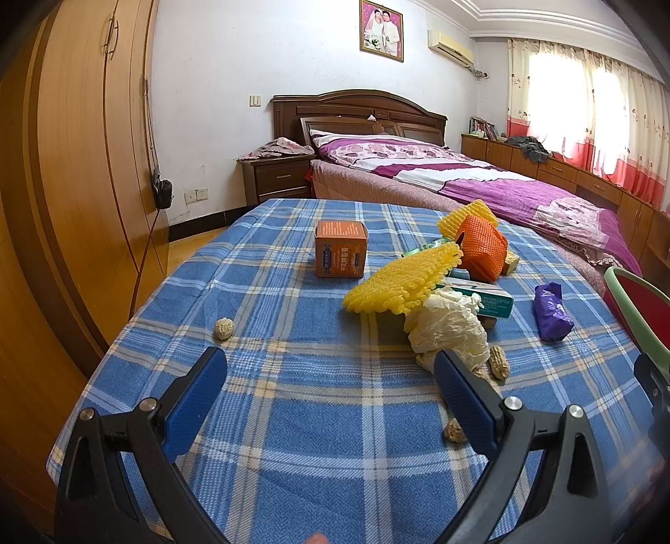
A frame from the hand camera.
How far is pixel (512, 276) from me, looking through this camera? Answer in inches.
10.4

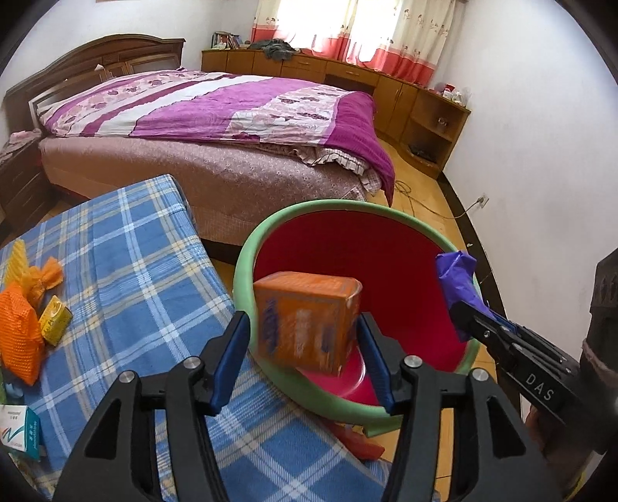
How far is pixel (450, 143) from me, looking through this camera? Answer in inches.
68.0

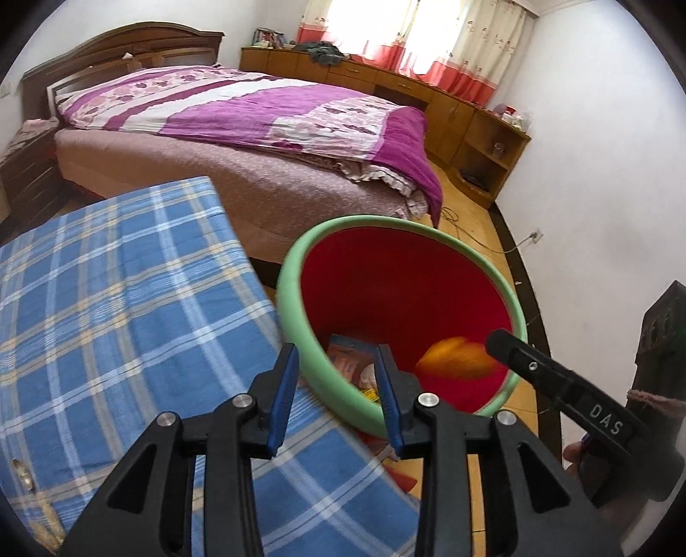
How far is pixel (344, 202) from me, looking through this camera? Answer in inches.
23.1

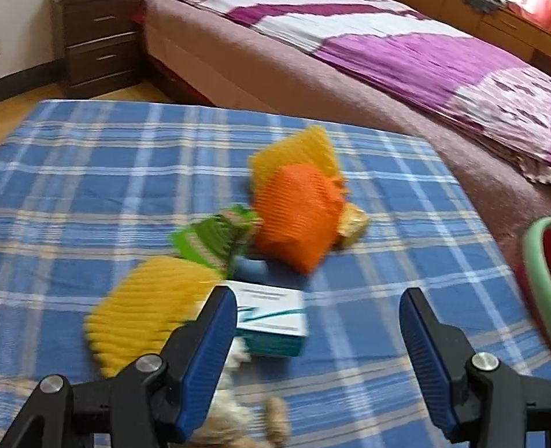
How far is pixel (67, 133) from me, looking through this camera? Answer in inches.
13.9

